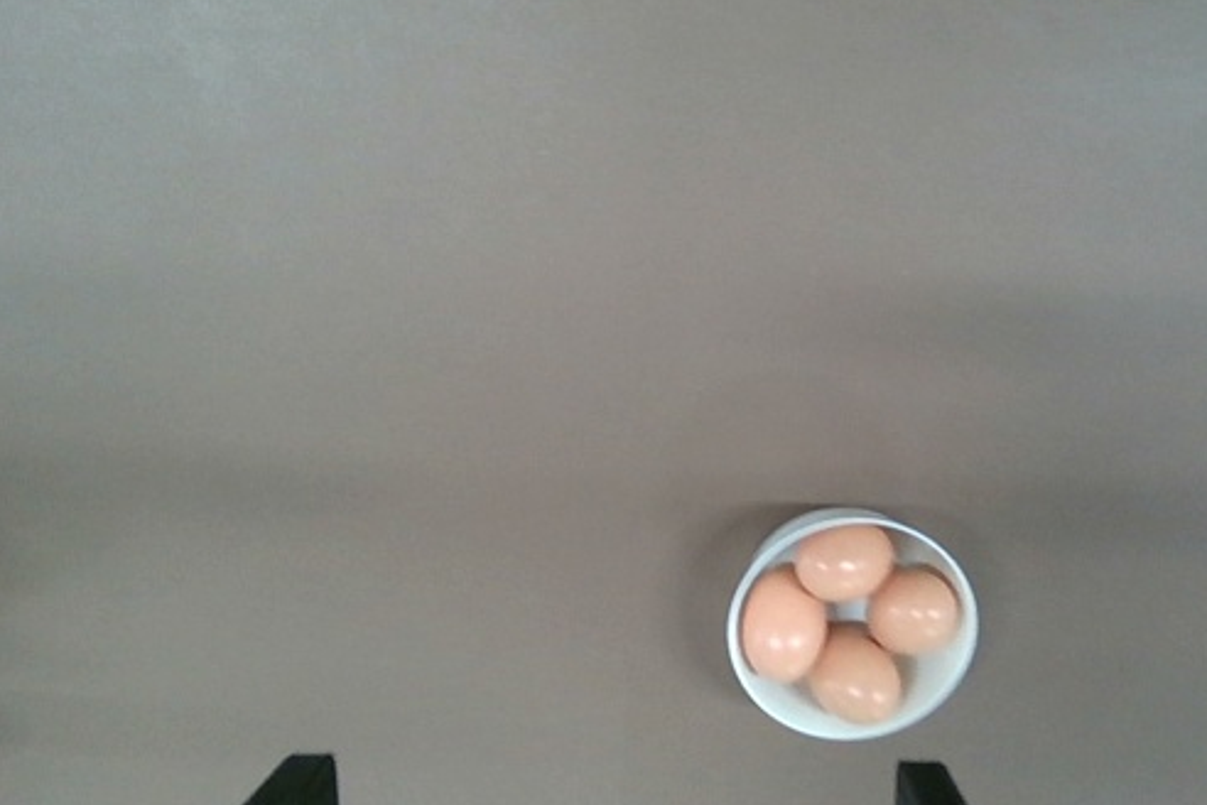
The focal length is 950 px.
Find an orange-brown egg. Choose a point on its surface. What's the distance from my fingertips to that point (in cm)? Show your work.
Where the fingertips would meet: pixel (625, 781), depth ≈ 16.4 cm
Orange-brown egg: pixel (783, 617), depth ≈ 46.8 cm
Forward = object depth - fingertip depth = 46.8 - 16.4 = 30.4 cm
Right of the fingertips ≈ 5.8 cm
Down from the fingertips ≈ 3.0 cm
Total distance = √(forward² + right² + down²) = √(30.4² + 5.8² + 3.0²) = 31.1 cm
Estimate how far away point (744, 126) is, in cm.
43.2
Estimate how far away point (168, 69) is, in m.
0.42
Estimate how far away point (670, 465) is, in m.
0.48
